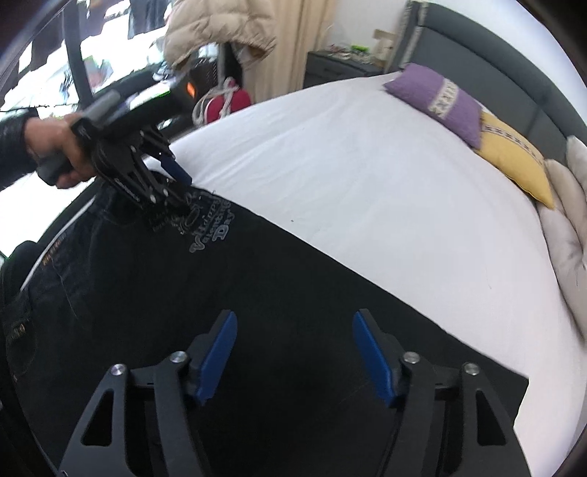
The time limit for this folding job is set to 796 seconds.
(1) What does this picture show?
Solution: A dark garment with a pale print is spread on a white bed with pillows, while a hand at the left holds a black gripper device near it and another gripper's fingers show at the bottom.
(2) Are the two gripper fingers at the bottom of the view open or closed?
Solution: Open
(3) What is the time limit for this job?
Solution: The time limit is 796 seconds.
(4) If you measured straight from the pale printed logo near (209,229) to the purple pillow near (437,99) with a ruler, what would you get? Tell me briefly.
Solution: approx 32.6 inches
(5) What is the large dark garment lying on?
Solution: It is lying on a bed with a white cover.
